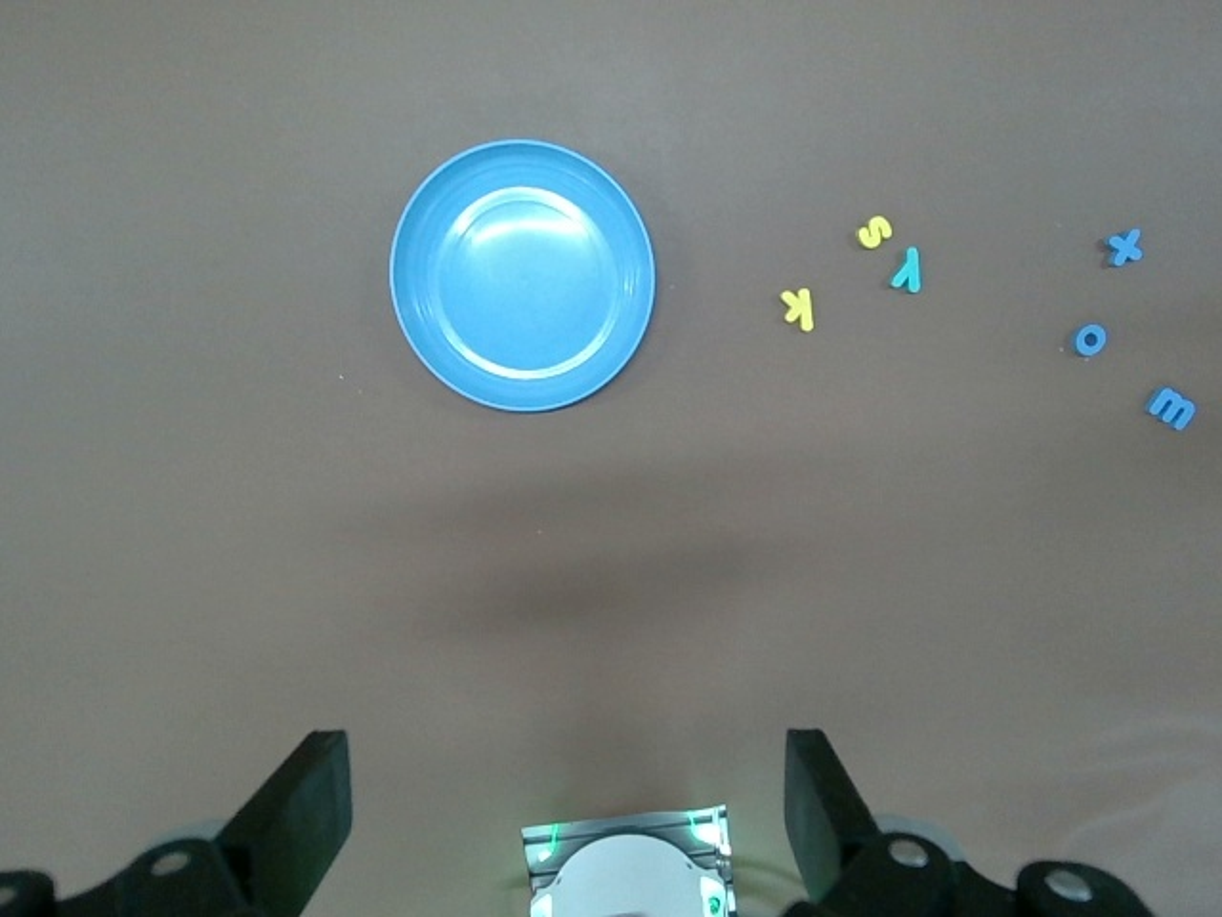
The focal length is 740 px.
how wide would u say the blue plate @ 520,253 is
196mm
